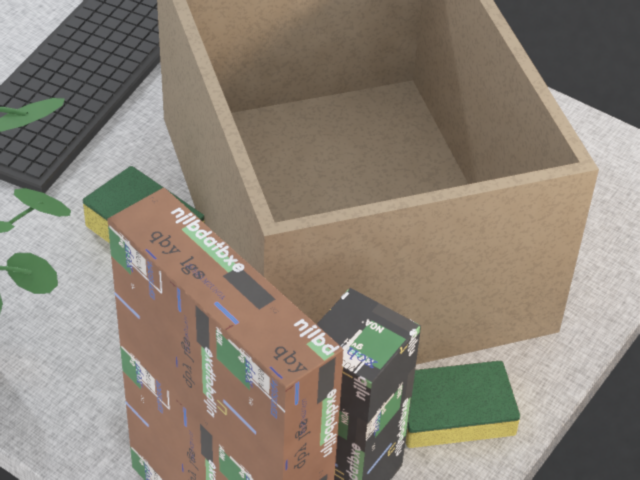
Measured from the camera, the keyboard @ 82,75 sits behind the sponge @ 461,404 by 1.0ft.
In the comparison between the box @ 372,385 and the spot at pixel 14,182, the closer to the camera is the box @ 372,385.
The distance from the keyboard @ 82,75 to the box @ 372,385 is 2.2ft.
